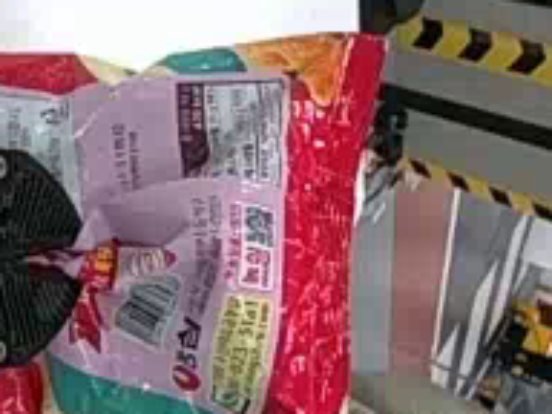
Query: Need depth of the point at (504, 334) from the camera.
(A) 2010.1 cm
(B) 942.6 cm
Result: (B)
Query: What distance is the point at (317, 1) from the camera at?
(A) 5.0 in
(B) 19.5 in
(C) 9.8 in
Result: (B)
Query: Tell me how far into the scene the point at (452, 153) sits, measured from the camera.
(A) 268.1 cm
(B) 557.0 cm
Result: (A)
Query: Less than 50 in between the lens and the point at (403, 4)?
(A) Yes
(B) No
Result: (B)
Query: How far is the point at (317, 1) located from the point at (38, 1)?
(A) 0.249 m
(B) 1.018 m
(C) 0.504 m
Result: (A)
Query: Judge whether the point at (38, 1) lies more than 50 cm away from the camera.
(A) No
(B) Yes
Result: (A)
